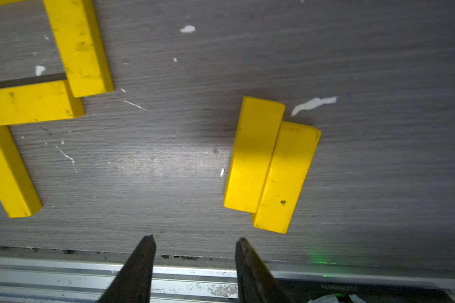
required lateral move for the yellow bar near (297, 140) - Right.
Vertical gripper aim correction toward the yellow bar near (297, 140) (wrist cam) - Up.
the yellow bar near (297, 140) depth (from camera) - 14.1 centimeters.
